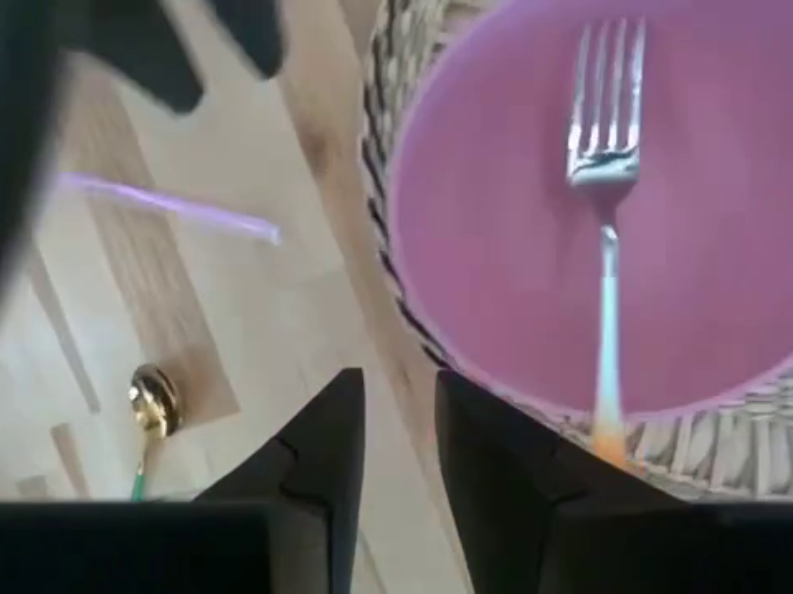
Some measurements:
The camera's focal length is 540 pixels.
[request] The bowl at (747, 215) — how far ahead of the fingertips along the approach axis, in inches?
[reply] approximately 3.8 in
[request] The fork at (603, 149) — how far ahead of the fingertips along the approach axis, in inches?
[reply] approximately 4.8 in
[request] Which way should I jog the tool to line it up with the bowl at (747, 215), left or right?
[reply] right
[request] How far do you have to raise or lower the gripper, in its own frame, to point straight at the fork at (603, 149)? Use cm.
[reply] up: 3.6 cm
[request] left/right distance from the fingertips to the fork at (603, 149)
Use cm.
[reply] right: 8.8 cm
